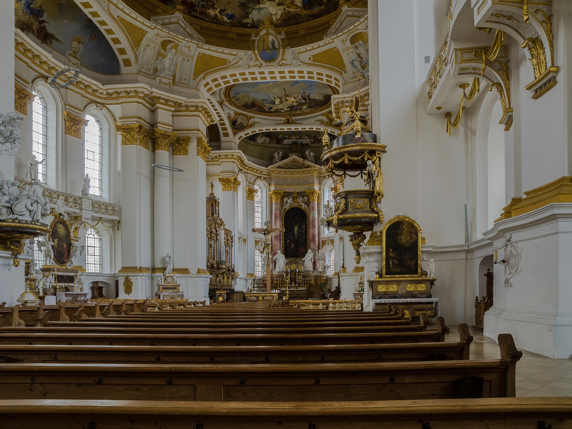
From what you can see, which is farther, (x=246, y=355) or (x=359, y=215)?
(x=359, y=215)

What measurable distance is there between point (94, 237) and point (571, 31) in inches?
681

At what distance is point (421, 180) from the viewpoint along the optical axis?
1124 centimetres

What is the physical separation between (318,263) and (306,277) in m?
1.41

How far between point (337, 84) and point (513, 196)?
1619cm

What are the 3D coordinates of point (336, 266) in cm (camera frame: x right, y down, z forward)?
(278, 286, 2602)

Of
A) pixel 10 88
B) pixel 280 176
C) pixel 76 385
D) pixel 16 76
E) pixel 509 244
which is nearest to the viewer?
pixel 76 385

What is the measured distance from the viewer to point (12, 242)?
9.88 meters

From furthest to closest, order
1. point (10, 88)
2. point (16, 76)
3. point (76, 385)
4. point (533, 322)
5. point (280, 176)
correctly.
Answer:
point (280, 176) → point (16, 76) → point (10, 88) → point (533, 322) → point (76, 385)

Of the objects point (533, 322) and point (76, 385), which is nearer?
point (76, 385)

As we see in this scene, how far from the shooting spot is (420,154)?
446 inches

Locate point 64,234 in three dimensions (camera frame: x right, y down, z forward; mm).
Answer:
(-7569, 699, 16219)

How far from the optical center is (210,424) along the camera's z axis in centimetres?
178

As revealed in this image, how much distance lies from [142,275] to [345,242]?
8.05 meters

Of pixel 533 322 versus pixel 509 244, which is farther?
pixel 509 244

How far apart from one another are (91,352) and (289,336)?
1642 millimetres

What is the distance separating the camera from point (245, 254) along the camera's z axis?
30344 mm

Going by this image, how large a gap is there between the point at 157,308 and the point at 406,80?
801 cm

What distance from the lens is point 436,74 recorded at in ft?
33.6

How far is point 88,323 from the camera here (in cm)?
544

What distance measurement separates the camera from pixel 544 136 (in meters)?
5.93

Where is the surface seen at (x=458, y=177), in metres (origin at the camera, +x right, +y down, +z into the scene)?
(3.98, -0.86, 10.94)

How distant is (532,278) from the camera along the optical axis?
233 inches
